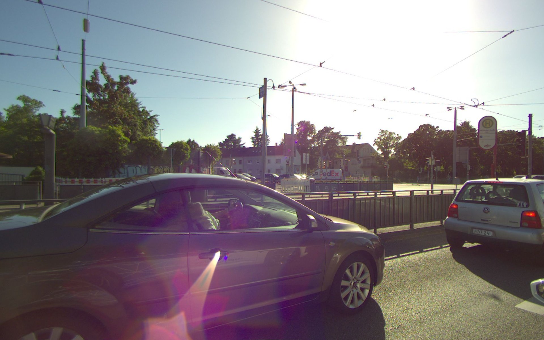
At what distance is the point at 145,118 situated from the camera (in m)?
48.3

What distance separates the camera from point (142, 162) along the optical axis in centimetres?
2209

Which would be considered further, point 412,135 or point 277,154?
point 277,154

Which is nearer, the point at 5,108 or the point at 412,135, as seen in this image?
the point at 5,108

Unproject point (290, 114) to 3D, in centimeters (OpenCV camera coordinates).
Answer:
(204, -696, 3490)

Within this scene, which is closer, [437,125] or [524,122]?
[524,122]

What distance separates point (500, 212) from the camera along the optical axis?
16.4 feet

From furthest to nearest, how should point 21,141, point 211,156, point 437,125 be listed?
point 437,125, point 21,141, point 211,156

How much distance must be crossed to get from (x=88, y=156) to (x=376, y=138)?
69995 millimetres

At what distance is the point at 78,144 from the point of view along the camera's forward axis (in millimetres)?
18973

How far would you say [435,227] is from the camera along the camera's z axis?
739cm

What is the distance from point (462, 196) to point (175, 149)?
22.4 metres

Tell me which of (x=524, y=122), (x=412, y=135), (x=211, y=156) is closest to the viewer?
(x=524, y=122)

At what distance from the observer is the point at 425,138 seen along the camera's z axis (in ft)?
228

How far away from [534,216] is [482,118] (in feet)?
22.6

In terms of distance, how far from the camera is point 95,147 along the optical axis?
19773 millimetres

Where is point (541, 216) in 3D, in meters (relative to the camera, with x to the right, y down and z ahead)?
(4.48, 0.72, 4.68)

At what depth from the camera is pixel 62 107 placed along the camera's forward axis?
2302cm

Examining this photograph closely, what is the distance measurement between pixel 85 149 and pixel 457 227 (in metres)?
21.7

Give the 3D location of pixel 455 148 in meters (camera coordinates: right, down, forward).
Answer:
(32.03, -4.08, 49.26)

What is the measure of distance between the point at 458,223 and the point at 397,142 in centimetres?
8123

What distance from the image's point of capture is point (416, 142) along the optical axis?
73608mm

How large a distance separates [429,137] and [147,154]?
210 ft
